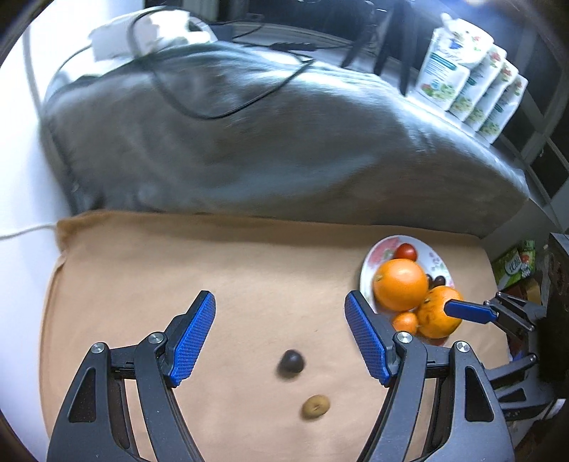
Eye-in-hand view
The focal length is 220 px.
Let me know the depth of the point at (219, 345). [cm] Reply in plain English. Looking through the camera, the point at (219, 345) is about 20.8 cm away.
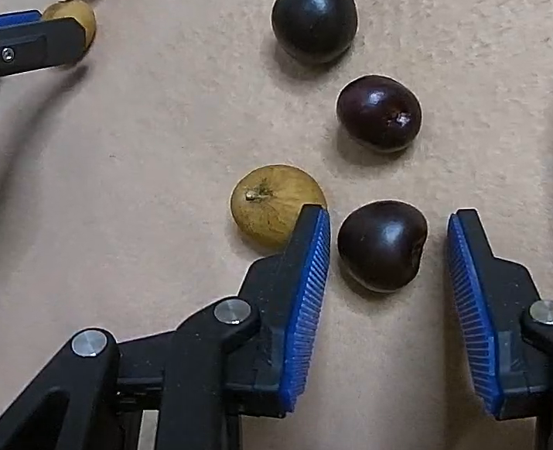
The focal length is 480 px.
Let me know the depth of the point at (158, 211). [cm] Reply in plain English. Looking through the camera, the point at (158, 211) is about 17.2 cm away.
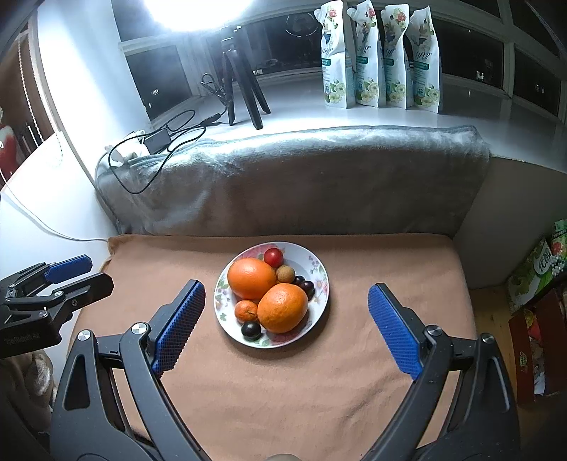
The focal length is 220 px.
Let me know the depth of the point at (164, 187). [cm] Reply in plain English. Looking through the camera, the point at (164, 187) is about 36.3 cm away.
